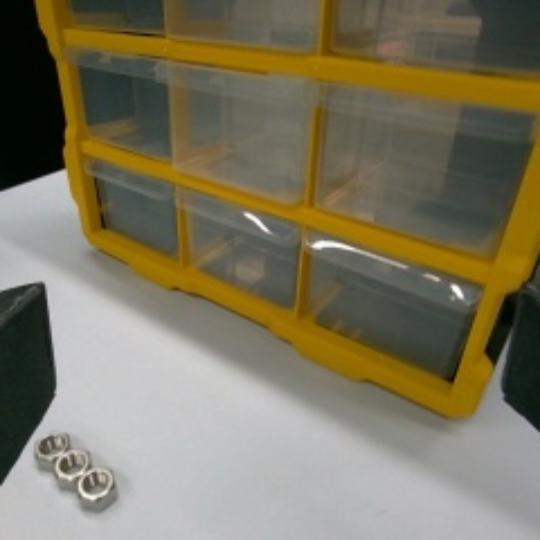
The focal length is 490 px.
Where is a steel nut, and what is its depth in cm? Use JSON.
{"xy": [95, 482], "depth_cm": 28.5}
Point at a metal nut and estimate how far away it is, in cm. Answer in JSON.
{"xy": [73, 464], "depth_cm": 29.8}
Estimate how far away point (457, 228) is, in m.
0.270
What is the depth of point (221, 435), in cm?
31.5
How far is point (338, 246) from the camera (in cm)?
31.8
